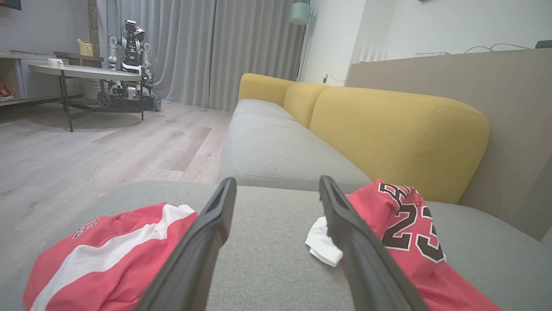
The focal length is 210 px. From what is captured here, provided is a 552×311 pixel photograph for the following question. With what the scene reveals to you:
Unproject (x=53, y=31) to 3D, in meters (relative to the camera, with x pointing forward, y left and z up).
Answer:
(2.122, 2.438, 1.464)

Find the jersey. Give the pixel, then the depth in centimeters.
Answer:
(409, 224), 30.5 centimeters

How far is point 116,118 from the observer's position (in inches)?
84.24

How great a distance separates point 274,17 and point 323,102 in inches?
104.13

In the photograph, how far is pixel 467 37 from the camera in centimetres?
111.6

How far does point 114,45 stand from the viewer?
7.317ft

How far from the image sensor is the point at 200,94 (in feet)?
11.817

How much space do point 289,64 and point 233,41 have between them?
3.203ft

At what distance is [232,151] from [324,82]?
6.356 ft

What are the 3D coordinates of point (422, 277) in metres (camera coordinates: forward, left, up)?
(0.265, -0.189, -0.145)

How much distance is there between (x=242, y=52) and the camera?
3.454 meters

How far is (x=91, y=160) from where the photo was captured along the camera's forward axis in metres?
1.236

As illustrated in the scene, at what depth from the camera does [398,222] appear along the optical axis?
1.047 ft

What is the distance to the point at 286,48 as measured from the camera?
3.520 metres

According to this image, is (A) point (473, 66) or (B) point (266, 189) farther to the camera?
(A) point (473, 66)

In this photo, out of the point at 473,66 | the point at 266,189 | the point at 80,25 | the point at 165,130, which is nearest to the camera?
the point at 266,189

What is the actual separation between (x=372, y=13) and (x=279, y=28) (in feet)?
6.788

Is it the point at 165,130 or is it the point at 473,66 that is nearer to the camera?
the point at 473,66
